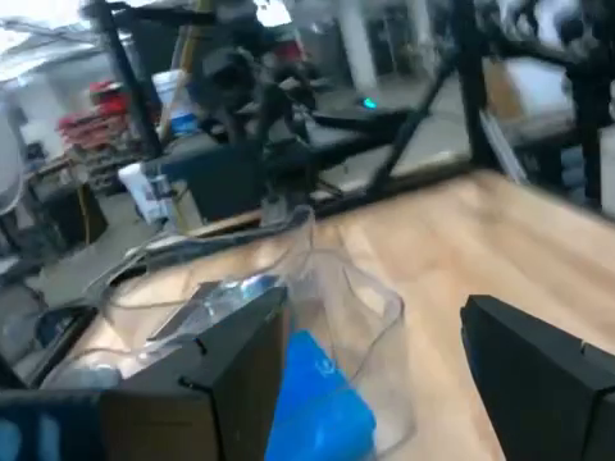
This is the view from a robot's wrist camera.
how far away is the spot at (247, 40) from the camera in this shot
61.1 cm
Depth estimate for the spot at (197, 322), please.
53.2 cm
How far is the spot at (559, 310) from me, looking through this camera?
38.7 cm
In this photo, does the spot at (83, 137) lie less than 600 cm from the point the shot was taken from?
yes
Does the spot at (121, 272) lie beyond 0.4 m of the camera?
yes
